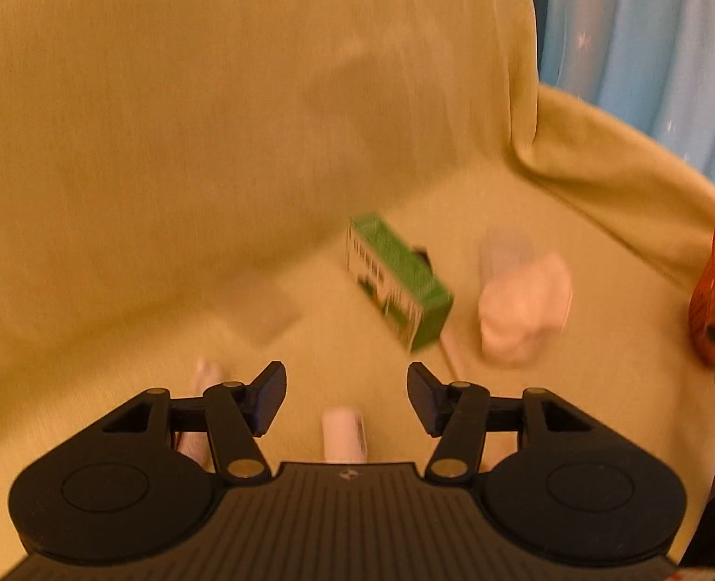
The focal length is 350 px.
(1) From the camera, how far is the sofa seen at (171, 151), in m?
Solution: The sofa seen at (171, 151) sits about 0.194 meters away.
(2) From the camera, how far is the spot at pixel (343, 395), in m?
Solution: The spot at pixel (343, 395) sits about 0.249 meters away.
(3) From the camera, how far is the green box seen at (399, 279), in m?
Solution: The green box seen at (399, 279) sits about 0.251 meters away.
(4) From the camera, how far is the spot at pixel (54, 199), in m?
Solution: The spot at pixel (54, 199) sits about 0.153 meters away.
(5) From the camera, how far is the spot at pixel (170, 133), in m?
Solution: The spot at pixel (170, 133) sits about 0.185 meters away.
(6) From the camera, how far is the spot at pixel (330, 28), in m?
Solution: The spot at pixel (330, 28) sits about 0.213 meters away.
